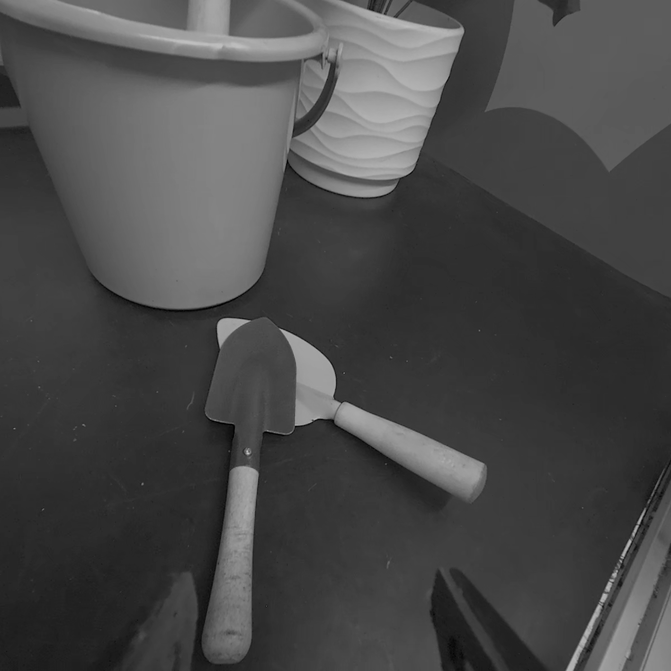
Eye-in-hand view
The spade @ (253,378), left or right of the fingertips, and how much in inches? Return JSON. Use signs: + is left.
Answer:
{"left_in": 1.6}
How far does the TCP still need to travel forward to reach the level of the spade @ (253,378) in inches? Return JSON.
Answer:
{"estimate_in": 6.0}
